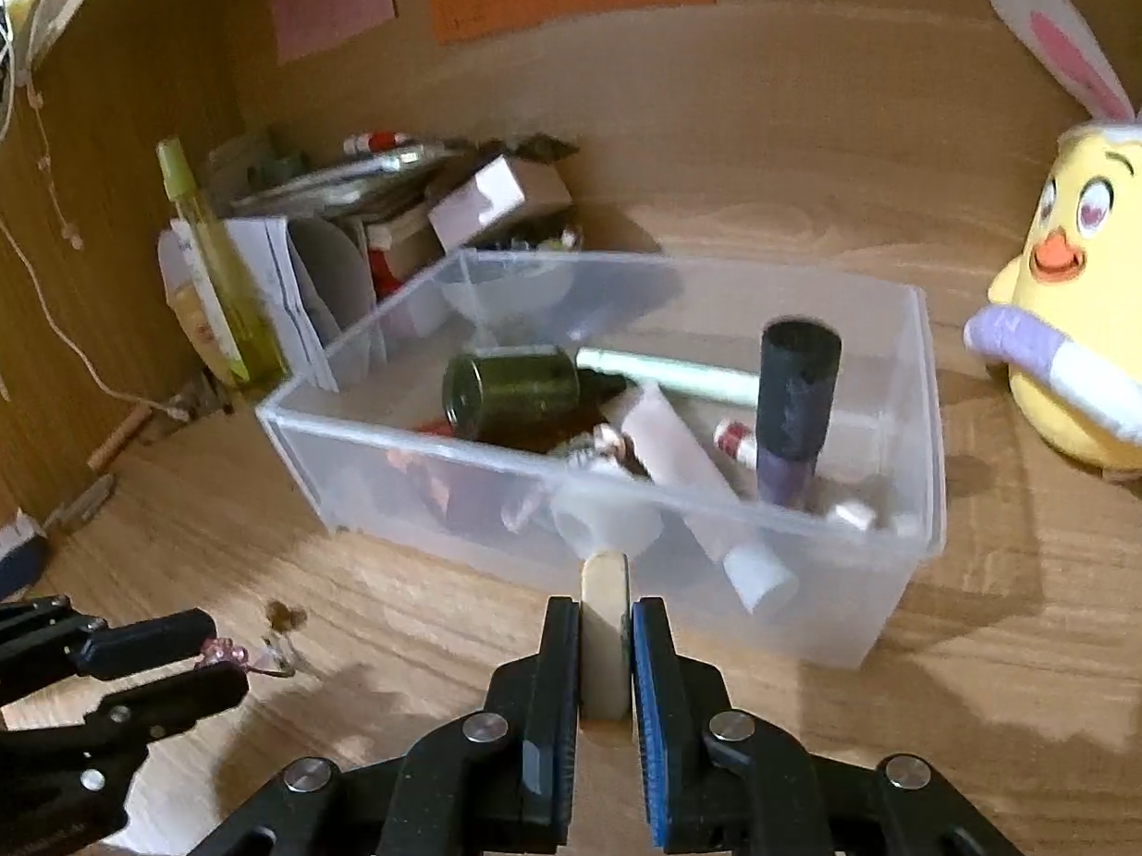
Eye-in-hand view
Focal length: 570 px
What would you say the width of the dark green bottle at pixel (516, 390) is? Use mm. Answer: The dark green bottle at pixel (516, 390): about 37 millimetres.
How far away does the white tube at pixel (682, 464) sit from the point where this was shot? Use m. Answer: It's 0.244 metres away.
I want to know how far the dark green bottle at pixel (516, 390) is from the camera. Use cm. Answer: 24.8 centimetres, roughly.
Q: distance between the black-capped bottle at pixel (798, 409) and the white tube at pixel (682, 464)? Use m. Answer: Roughly 0.078 metres.
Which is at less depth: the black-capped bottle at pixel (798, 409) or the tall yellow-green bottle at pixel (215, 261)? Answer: The black-capped bottle is the nearer one.
